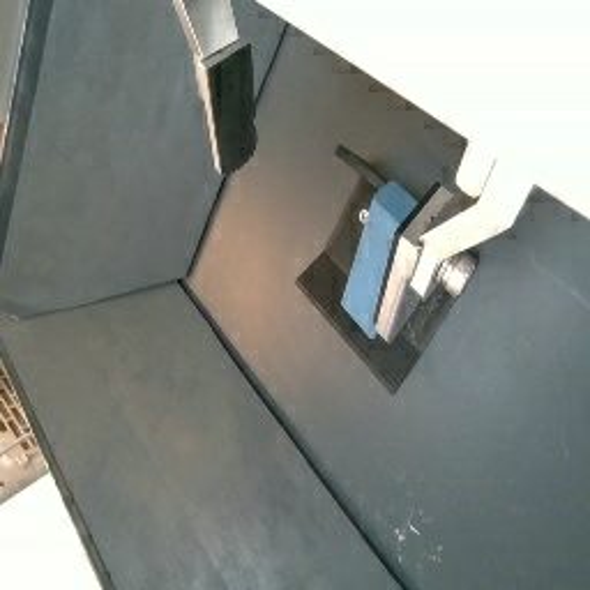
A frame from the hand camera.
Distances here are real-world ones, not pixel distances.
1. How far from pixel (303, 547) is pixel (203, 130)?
Roughly 348 millimeters in a straight line.
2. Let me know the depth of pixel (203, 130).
403 millimeters from the camera.
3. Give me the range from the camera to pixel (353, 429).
Maybe 367 millimeters.
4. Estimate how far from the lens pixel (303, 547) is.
355 millimeters, roughly.
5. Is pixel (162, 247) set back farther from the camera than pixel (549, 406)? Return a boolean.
True
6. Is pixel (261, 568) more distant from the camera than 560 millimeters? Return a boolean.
False
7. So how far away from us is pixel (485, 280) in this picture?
Close to 299 millimeters.
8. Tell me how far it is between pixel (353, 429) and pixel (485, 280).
Around 164 millimeters, point to point.
